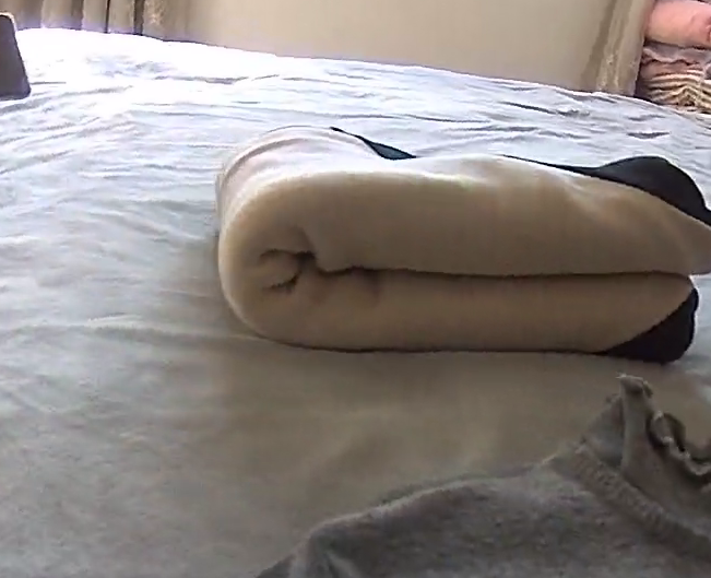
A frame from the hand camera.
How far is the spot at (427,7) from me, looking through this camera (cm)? 225.9
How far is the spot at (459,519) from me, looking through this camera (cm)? 19.0
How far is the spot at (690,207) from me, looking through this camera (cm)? 29.4
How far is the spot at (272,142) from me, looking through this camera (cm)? 35.0
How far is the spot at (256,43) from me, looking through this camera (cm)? 222.7
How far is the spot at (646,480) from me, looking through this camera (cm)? 20.1
